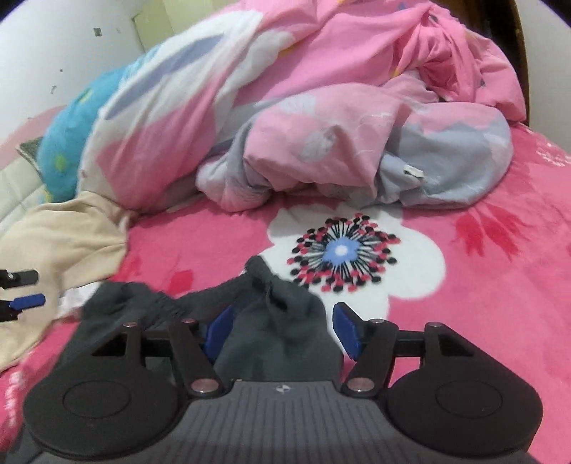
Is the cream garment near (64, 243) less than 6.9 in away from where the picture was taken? No
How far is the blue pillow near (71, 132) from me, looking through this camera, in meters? ~0.464 m
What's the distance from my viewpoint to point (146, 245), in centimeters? ~47.3 cm
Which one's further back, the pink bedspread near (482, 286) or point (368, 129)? Point (368, 129)
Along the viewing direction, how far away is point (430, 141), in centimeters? ~29.2 cm
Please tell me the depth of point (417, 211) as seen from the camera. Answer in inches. ~12.4 in
